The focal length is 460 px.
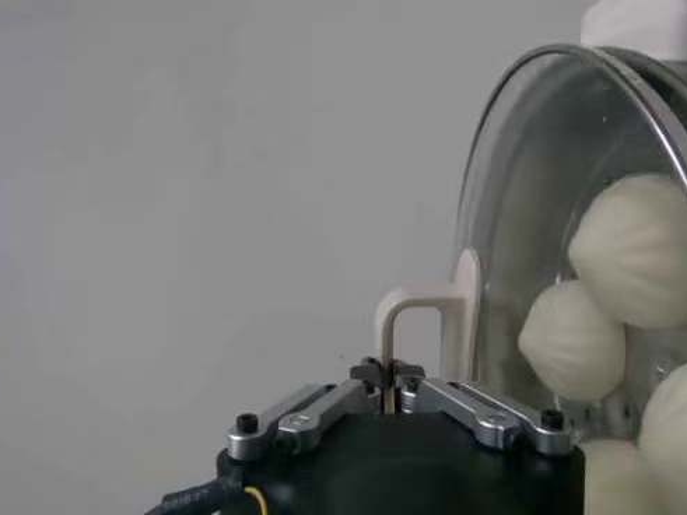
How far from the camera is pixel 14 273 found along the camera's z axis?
0.524 metres

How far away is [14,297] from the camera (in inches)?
20.77

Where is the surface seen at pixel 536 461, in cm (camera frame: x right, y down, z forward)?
(5.8, 6.1, 13.5)

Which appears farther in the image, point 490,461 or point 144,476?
point 144,476

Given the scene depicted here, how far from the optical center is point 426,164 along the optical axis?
0.494 metres

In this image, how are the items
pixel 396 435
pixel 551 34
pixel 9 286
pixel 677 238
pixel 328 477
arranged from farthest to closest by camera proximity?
pixel 9 286 > pixel 551 34 > pixel 677 238 > pixel 396 435 > pixel 328 477

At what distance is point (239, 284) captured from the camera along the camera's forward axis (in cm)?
51.8

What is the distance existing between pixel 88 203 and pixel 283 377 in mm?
287

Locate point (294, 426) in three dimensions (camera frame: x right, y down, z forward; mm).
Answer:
(-16, 56, 153)

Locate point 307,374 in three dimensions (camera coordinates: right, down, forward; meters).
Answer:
(-0.042, 0.135, 0.532)

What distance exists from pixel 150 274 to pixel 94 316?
83mm

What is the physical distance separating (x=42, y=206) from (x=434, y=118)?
436mm

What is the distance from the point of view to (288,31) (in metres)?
0.477

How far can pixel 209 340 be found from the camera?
1.733ft

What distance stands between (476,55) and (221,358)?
43.4 centimetres

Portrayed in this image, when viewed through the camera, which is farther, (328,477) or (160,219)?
(160,219)

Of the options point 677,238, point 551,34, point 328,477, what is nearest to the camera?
point 328,477

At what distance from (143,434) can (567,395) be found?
0.478 meters

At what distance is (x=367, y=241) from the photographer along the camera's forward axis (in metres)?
0.507

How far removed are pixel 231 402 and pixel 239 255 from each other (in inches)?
6.84

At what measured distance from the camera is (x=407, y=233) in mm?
505

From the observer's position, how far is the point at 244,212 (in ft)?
1.658

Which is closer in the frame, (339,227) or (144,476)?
(339,227)
